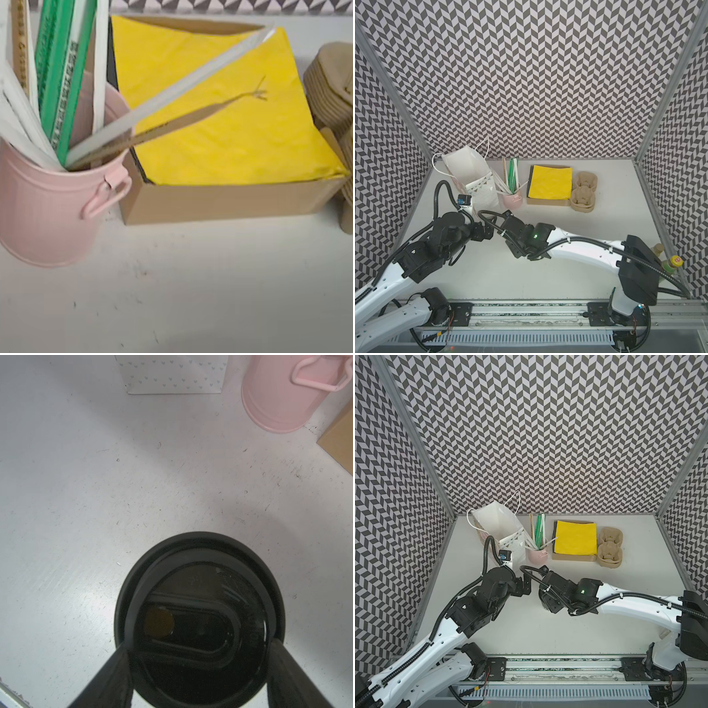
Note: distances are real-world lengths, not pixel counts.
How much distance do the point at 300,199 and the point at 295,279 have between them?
0.237 ft

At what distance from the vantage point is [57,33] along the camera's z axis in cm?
30.4

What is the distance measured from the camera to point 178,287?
38.7 cm

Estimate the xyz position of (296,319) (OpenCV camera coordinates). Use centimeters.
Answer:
(9.8, 11.7, 41.2)

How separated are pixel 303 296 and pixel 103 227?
0.19 m

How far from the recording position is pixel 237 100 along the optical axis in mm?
489

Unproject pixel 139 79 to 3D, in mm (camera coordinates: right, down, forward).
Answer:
(-40, -90, 468)

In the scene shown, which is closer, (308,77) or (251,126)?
(251,126)

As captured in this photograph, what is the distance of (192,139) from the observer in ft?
1.43

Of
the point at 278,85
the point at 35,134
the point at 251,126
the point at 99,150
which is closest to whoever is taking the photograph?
the point at 35,134

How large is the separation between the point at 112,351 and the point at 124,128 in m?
0.16

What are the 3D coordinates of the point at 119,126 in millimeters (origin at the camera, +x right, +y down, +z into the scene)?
(-39, -30, 304)

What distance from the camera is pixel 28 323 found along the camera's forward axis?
1.037 ft

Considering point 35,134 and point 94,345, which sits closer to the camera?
point 35,134

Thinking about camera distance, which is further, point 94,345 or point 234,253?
point 234,253

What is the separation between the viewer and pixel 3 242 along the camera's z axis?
34.3 centimetres

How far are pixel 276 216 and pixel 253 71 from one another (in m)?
0.15

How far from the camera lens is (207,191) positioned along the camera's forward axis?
0.41 meters

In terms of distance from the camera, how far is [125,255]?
38.6cm

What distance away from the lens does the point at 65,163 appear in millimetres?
325

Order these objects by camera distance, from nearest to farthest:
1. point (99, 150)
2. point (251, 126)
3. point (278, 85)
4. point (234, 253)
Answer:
point (99, 150) < point (234, 253) < point (251, 126) < point (278, 85)

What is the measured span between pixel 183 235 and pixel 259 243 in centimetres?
7.5

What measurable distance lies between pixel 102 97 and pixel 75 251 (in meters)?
0.12
